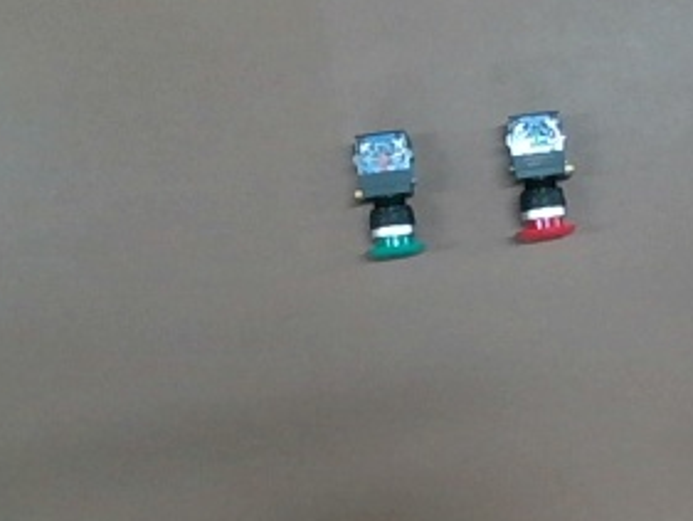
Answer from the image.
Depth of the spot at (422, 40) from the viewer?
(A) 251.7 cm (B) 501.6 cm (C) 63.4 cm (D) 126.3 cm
(C) 63.4 cm
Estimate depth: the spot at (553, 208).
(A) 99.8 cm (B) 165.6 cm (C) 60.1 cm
(C) 60.1 cm
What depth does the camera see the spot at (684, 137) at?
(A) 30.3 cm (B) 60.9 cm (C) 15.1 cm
(B) 60.9 cm
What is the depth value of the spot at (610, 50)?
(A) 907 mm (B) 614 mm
(B) 614 mm
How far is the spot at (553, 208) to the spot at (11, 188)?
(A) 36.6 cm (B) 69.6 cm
(A) 36.6 cm
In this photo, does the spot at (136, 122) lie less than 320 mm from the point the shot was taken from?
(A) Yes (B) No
(B) No
